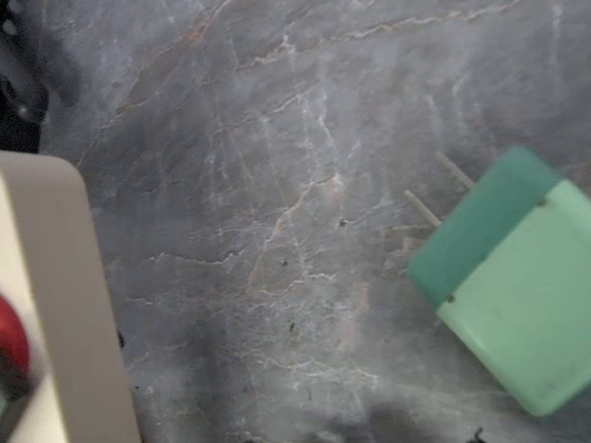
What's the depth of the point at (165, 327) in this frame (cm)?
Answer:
Approx. 20.1 centimeters.
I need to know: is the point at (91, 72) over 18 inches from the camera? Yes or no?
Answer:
No.
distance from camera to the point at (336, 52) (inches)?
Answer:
Approx. 5.6 inches.
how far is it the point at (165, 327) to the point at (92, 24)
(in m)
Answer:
Approx. 0.178 meters.
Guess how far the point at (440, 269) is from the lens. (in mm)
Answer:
Approx. 86 millimeters.
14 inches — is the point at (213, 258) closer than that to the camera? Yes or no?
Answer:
Yes.
